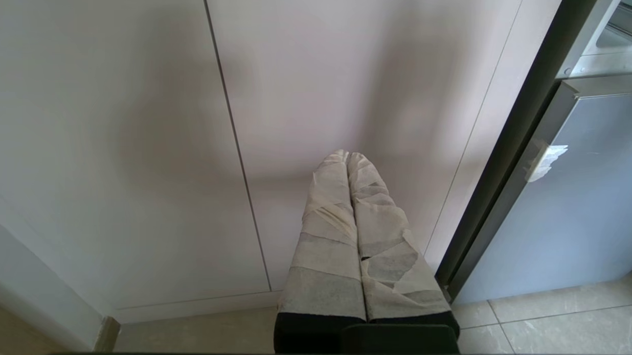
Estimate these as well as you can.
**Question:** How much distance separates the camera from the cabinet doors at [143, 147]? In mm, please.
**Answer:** 570 mm

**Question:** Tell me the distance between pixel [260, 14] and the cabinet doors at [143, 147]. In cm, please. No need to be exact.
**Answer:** 30 cm

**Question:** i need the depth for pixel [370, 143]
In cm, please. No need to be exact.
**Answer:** 65 cm

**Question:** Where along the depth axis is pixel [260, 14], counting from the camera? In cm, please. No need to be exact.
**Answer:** 45 cm

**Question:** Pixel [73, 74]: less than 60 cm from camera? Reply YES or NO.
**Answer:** YES

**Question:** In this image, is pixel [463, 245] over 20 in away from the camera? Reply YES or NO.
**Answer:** YES

